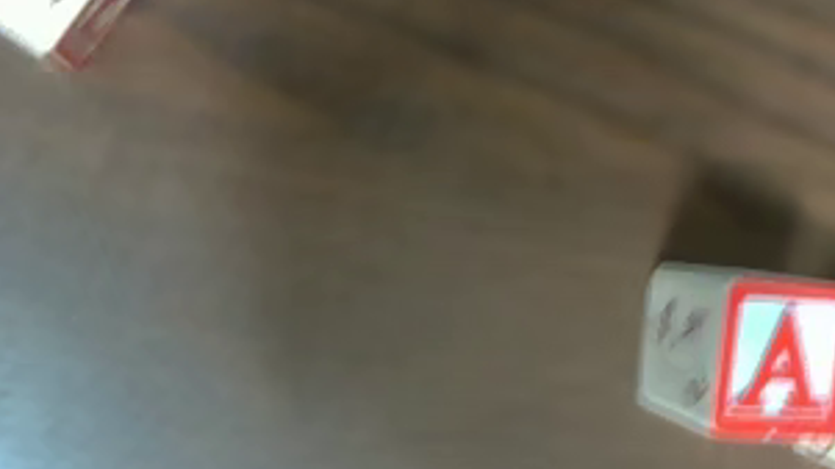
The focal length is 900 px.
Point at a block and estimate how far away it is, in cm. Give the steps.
Location: (750, 334)
Endpoints: (737, 441), (756, 273)
Span in pixels = √((756 − 737)² + (441 − 273)²) = 169 px
Physical span ≈ 3.2 cm
Distance from the camera = focal length × physical span / span in pixels = 900 × 3.2 / 169 = 17.0 cm
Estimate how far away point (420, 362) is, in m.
0.18
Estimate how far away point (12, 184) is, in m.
0.16
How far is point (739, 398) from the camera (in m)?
0.17
